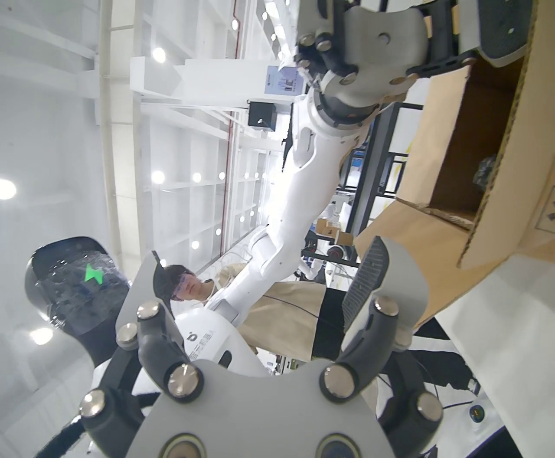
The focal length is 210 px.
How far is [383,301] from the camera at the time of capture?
0.245 feet

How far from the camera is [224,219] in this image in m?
5.583

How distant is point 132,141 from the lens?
301.9 cm

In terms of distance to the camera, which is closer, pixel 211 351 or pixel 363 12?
pixel 363 12

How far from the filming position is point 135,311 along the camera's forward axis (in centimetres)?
8.3

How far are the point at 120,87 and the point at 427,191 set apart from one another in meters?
4.109

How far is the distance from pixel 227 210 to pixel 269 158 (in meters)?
1.950

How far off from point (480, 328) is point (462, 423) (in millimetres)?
481

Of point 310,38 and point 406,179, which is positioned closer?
point 310,38

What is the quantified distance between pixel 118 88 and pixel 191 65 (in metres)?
1.295

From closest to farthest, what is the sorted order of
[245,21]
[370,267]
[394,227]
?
[370,267] < [394,227] < [245,21]

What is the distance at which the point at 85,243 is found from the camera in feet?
1.569

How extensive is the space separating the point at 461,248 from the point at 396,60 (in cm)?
17.8

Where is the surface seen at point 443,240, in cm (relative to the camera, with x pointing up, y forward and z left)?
(-1.3, 22.2, -18.7)

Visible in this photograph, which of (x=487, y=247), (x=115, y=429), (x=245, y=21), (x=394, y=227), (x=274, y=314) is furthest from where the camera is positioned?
(x=245, y=21)

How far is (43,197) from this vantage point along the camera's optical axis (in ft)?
8.424

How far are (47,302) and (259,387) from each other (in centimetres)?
53.4

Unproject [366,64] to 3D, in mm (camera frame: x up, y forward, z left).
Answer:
(108, 130, -62)

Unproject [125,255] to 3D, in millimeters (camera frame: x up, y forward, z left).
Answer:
(-448, 3412, 2435)

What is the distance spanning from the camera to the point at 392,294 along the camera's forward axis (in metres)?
0.077

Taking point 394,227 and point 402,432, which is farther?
point 394,227

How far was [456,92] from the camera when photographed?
0.270 meters

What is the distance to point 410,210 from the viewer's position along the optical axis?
12.90 inches
